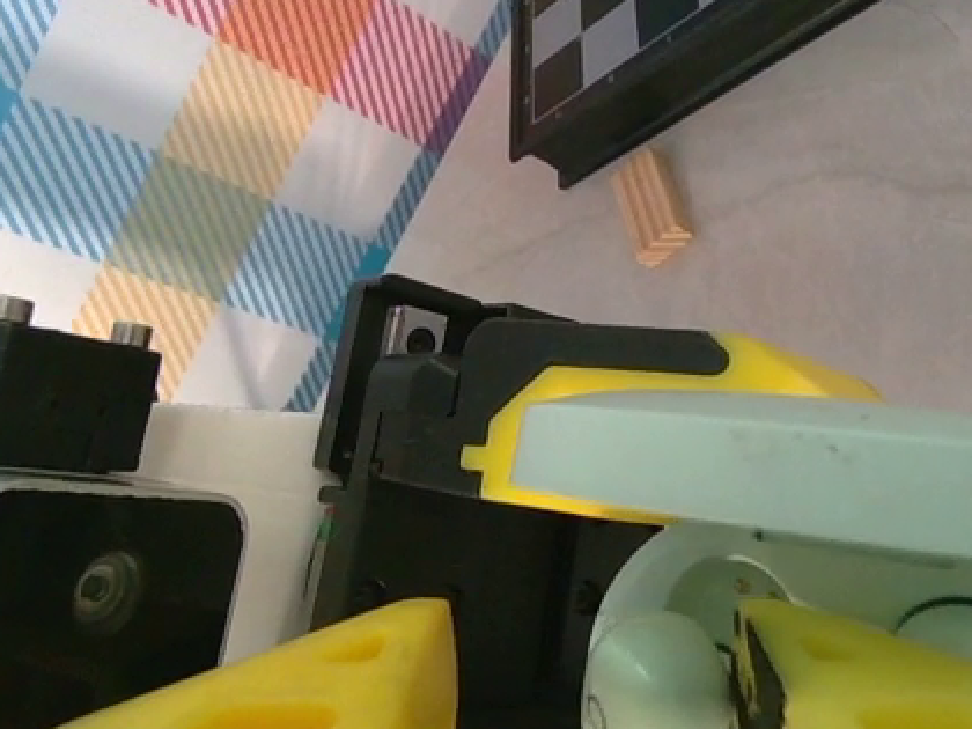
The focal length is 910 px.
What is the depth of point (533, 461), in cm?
8.1
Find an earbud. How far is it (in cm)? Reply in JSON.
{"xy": [660, 718], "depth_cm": 8.9}
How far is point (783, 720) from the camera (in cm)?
7.3
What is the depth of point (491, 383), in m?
0.13
